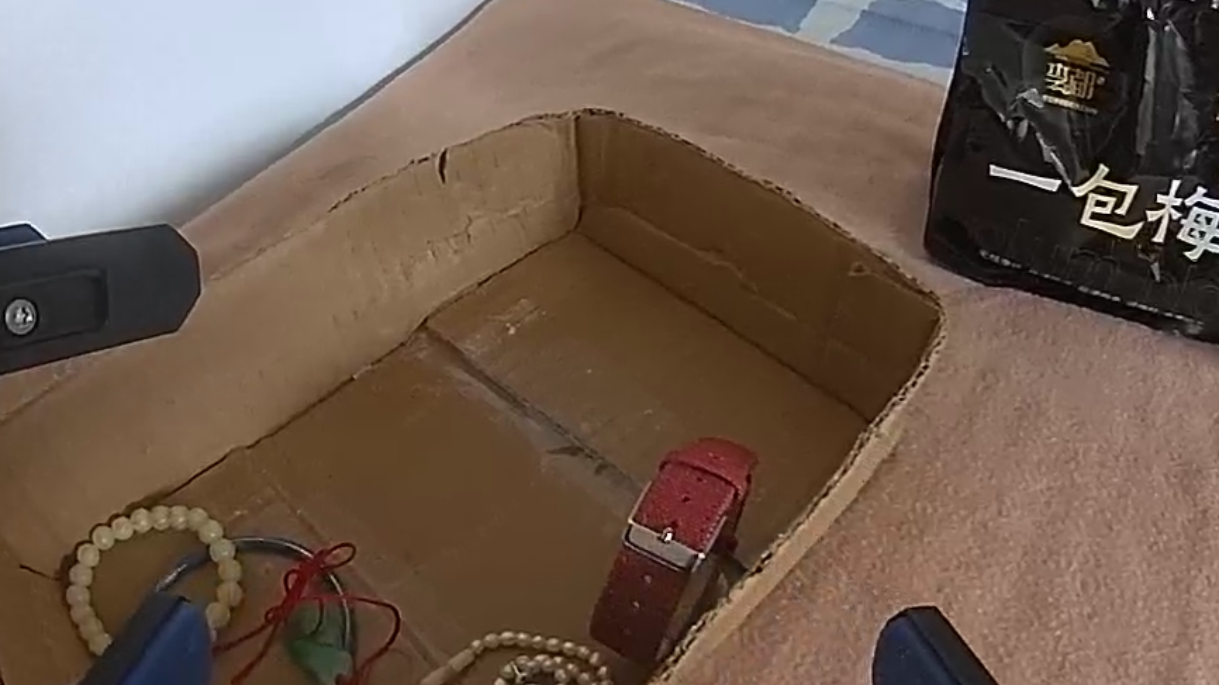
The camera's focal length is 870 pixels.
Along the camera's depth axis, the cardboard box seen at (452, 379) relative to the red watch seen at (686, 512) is farther.
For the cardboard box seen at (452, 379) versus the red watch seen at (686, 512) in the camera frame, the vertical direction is up.
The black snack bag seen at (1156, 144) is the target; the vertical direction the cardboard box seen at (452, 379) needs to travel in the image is up.
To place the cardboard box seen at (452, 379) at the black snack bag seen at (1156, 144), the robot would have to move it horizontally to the right in the image.
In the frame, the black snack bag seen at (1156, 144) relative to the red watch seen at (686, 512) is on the right.
